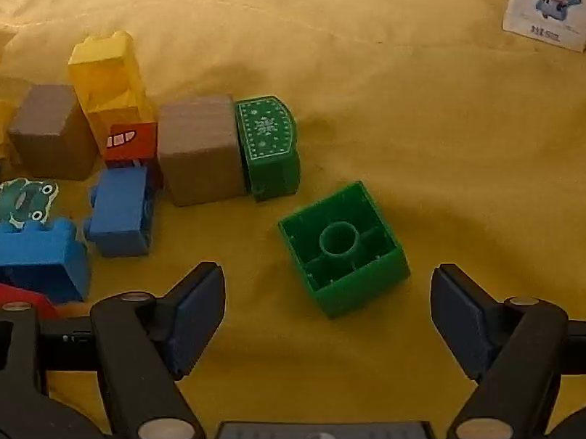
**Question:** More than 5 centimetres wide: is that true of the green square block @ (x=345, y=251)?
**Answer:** no

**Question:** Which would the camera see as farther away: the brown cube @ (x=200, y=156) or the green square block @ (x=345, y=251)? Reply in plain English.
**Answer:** It's the brown cube.

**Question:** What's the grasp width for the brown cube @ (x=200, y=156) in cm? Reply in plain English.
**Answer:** 3.0 centimetres or so.

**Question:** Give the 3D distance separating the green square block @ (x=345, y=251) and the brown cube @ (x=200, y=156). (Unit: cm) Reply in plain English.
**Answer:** About 6.4 centimetres, straight-line.

